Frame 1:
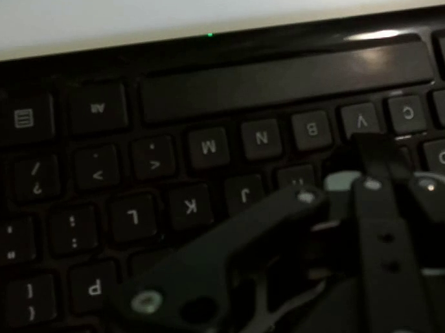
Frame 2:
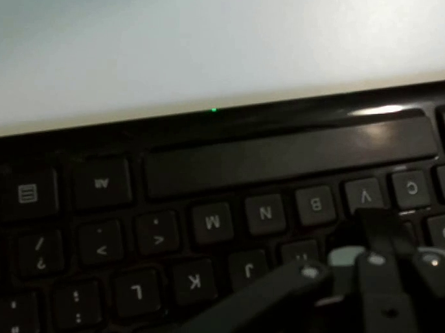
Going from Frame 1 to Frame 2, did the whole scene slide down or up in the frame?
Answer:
Down.
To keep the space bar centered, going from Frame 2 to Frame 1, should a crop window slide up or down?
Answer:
Up.
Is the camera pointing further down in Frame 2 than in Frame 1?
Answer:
No.
